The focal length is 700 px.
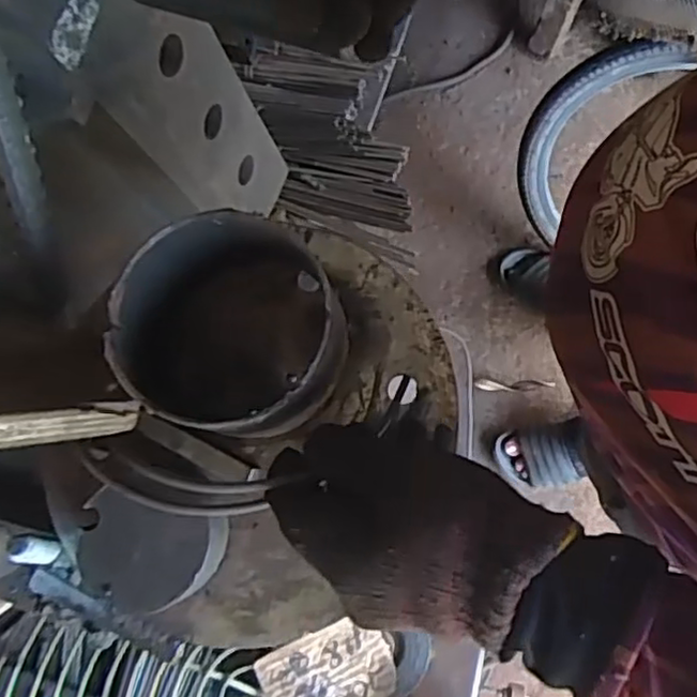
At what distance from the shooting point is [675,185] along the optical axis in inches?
10.07

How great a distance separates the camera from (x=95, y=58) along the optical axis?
0.453 m

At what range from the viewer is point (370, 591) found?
0.315 m

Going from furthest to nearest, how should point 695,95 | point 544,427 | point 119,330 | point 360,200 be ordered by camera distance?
point 544,427, point 360,200, point 119,330, point 695,95

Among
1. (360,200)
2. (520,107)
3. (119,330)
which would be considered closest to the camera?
(119,330)

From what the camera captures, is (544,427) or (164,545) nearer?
(164,545)

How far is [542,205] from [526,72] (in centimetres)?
37.4

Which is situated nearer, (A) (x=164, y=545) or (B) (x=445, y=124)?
(A) (x=164, y=545)

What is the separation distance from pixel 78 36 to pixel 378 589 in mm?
353

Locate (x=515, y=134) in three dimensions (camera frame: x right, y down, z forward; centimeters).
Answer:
(33.3, -42.6, 133.2)

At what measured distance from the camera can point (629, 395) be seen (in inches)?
11.69

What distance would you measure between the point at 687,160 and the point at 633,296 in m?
0.058

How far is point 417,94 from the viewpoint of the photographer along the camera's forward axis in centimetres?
136.1

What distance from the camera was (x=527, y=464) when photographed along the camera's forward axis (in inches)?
46.91

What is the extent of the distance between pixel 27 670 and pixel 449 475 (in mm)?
603

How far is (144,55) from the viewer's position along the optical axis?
50.2 centimetres

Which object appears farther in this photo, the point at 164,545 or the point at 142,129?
the point at 142,129

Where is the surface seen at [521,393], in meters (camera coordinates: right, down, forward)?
(0.313, 0.080, 1.239)

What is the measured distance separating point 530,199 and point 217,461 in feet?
2.936

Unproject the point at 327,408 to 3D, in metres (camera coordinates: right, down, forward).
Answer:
(-0.011, 0.035, 0.427)

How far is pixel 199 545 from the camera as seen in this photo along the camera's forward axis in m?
0.393

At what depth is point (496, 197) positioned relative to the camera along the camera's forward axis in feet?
4.344

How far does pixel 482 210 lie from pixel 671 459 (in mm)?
1085
